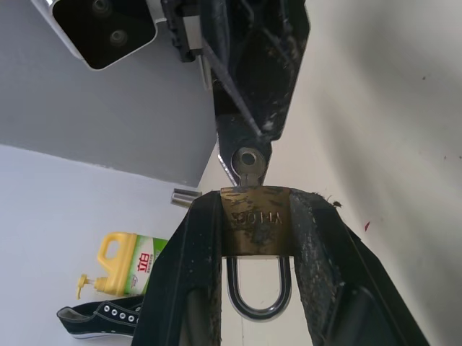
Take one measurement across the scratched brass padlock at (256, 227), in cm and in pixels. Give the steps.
Actual size ≈ 2.1 cm
Edges: (255, 187), (257, 254)
Size in the image = √((257 - 255)² + (254 - 187)²) = 67 px
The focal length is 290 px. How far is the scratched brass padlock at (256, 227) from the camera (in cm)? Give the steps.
Depth = focal length × actual size / size in the image = 290 × 2.1 / 67 = 9.1 cm
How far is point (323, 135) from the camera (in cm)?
24.8
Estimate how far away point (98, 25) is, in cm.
12.1
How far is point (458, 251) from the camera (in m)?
0.123
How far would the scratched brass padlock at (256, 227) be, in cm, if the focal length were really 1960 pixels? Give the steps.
Depth = focal length × actual size / size in the image = 1960 × 2.1 / 67 = 61.4 cm
